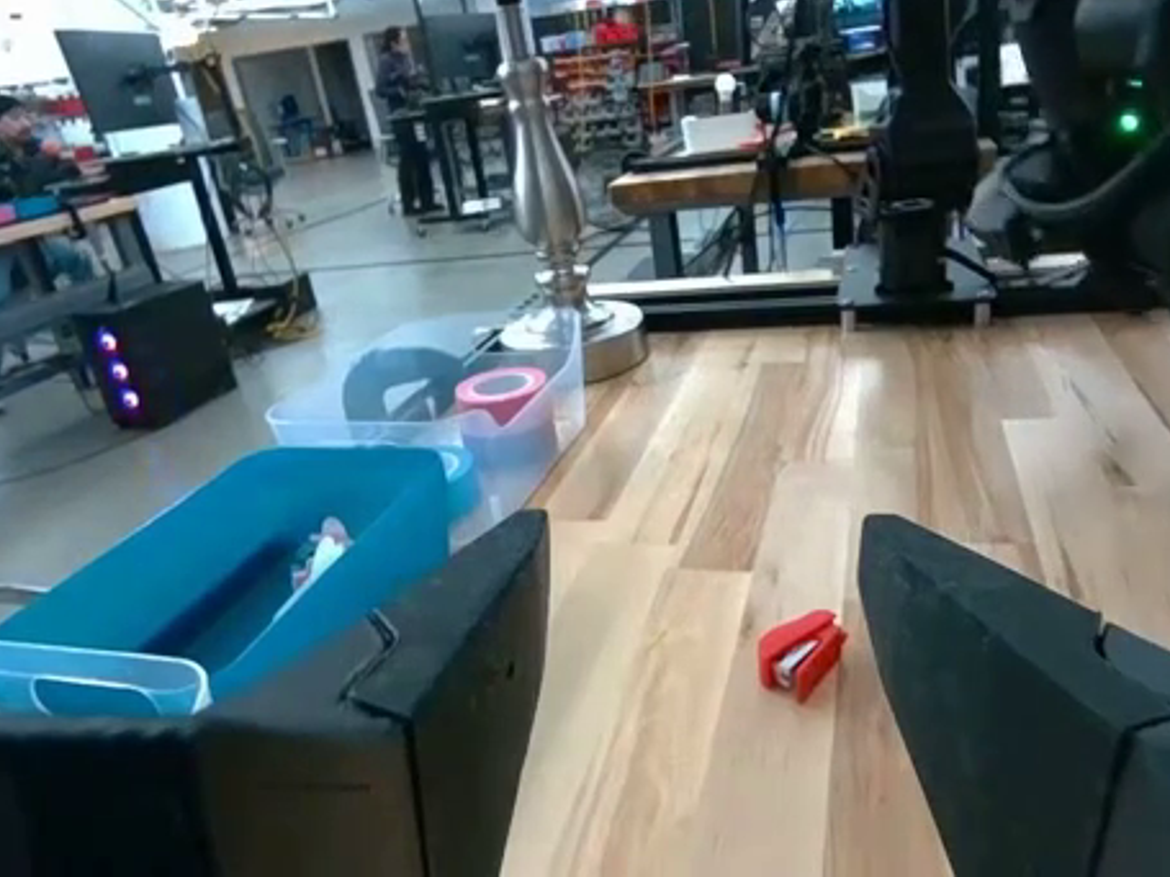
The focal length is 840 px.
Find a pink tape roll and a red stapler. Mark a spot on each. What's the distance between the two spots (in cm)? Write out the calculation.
Pink tape roll: pixel (500, 389), depth ~ 56.4 cm
Red stapler: pixel (801, 646), depth ~ 35.0 cm
Gap in the image plane ~ 19.8 cm
Depth gap = 56.4 - 35.0 = 21.4 cm
Straight-line distance = sqrt(gap in the image plane**2 + depth gap**2) = sqrt(19.8**2 + 21.4**2) = 29.2 cm
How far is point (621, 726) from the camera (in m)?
0.34
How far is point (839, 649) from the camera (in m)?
0.35
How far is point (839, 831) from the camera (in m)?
0.28
